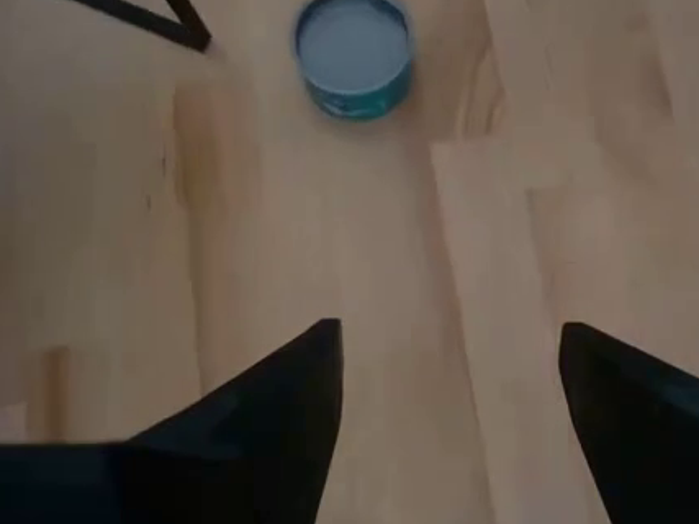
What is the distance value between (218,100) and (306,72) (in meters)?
0.065

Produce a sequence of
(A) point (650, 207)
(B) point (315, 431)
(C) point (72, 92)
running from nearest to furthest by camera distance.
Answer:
(B) point (315, 431)
(A) point (650, 207)
(C) point (72, 92)

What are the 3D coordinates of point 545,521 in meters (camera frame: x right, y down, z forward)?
(0.096, 0.127, 0.248)

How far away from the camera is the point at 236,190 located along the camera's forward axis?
30.0 centimetres

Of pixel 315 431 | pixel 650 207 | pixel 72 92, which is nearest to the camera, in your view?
pixel 315 431

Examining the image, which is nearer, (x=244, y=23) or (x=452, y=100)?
(x=452, y=100)

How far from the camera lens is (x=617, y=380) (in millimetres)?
79

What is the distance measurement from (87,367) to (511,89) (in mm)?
273

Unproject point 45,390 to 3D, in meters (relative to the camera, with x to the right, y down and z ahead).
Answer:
(-0.156, 0.066, 0.292)

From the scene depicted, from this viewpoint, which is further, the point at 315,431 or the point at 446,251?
the point at 446,251

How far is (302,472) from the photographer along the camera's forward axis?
0.077 m

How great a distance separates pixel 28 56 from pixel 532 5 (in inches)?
11.67

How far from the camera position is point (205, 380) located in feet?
0.927

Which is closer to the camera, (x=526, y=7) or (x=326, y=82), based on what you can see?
(x=326, y=82)

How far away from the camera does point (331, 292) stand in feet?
0.927

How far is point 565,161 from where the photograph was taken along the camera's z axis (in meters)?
0.279

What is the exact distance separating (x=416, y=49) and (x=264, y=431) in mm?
282

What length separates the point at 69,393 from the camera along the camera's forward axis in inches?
11.43

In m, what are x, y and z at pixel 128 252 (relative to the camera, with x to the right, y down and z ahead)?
(-0.118, -0.005, 0.301)

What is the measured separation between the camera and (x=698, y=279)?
25.9cm

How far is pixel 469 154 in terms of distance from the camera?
287 mm

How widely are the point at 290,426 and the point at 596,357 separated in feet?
0.170

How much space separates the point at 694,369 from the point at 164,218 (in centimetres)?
29.2
